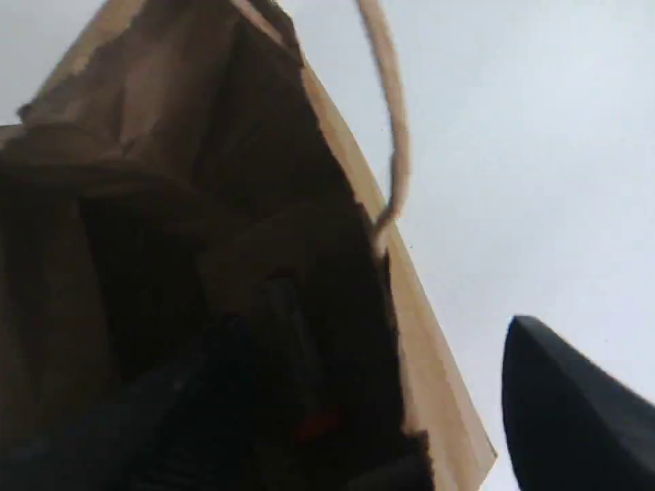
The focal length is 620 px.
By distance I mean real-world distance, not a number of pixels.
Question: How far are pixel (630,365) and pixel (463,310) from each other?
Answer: 10.3 cm.

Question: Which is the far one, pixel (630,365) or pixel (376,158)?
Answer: Pixel (376,158).

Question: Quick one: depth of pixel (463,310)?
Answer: 39.6 cm.

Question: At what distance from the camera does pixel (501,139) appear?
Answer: 41.1 cm.

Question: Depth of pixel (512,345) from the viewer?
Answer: 11.4 cm.

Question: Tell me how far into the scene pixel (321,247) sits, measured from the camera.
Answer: 40.1 cm.

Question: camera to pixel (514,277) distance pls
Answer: 39.2 cm.

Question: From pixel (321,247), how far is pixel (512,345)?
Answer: 29.0 cm.

